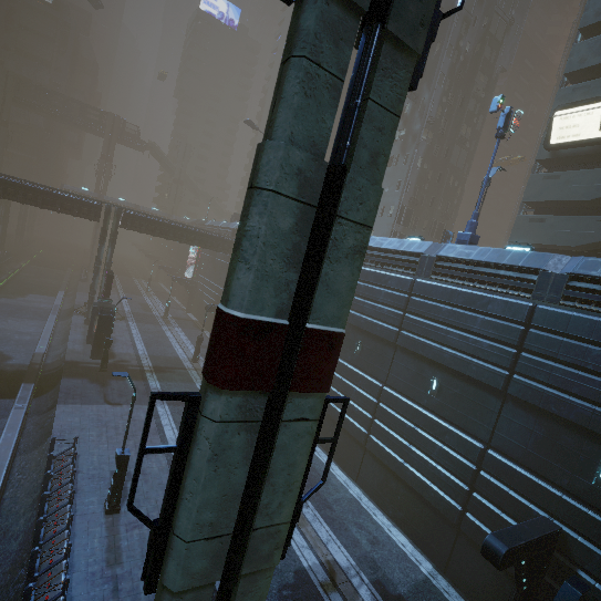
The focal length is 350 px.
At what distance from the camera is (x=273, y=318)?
527 cm

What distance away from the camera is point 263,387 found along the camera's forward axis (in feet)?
17.8

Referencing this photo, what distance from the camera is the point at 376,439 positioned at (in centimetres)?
1893

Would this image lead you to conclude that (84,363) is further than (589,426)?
Yes

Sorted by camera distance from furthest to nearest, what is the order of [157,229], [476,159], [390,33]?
[476,159]
[157,229]
[390,33]

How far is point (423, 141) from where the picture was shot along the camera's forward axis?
40408mm

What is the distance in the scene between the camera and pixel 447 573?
1472 centimetres

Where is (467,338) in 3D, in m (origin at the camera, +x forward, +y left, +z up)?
(15.57, -7.33, -1.67)

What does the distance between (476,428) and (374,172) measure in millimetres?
13280

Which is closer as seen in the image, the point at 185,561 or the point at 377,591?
the point at 185,561

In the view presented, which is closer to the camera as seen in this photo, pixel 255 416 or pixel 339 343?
pixel 255 416

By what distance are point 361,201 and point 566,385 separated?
11506 mm

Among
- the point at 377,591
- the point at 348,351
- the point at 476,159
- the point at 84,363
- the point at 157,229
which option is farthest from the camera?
the point at 476,159

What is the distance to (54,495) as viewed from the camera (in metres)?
12.3

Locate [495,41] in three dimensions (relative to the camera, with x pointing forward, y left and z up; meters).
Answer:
(42.57, -22.93, 30.50)

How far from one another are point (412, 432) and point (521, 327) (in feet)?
23.1

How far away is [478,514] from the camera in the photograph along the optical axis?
13903 millimetres

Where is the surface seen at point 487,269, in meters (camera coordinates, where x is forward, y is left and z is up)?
(15.87, -8.32, 1.37)

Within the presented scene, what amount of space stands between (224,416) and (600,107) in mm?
29599

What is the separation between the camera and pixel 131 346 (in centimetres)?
3214

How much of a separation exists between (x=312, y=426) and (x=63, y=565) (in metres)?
10.2

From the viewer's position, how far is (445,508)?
593 inches

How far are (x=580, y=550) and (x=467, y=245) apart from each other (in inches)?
496
